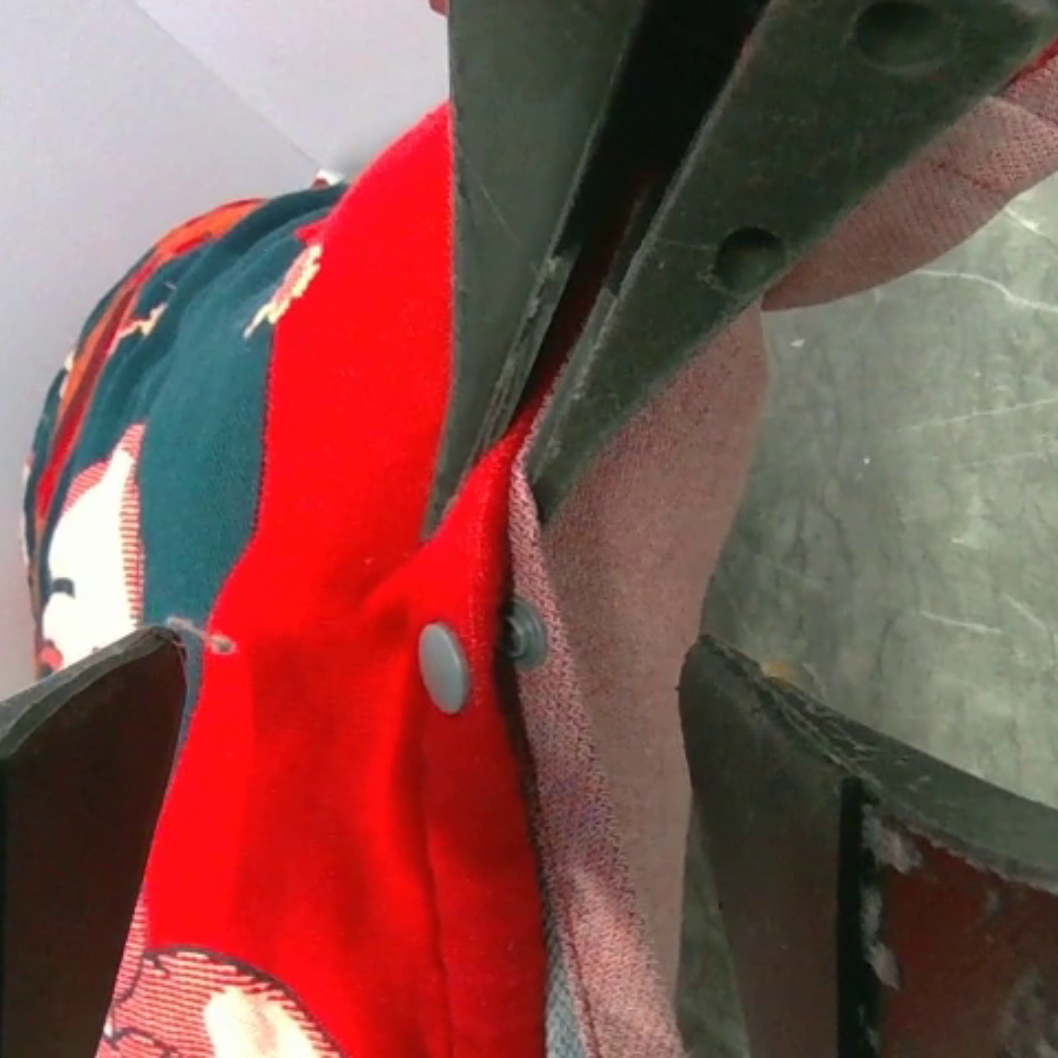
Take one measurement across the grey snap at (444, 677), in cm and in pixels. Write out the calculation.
True span ≈ 1.4 cm
Opposite edges: (434, 622), (452, 713)
Span in pixels = √((452 − 434)² + (713 − 622)²) = 93 px
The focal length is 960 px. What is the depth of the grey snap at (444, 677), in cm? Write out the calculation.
Depth = focal length × true span ÷ span in pixels = 960 × 1.4 ÷ 93 = 14.5 cm
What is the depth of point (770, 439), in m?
0.458
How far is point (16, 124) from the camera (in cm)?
69.0
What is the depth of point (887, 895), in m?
0.074
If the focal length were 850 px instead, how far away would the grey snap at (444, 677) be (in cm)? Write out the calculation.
Depth = focal length × true span ÷ span in pixels = 850 × 1.4 ÷ 93 = 12.8 cm
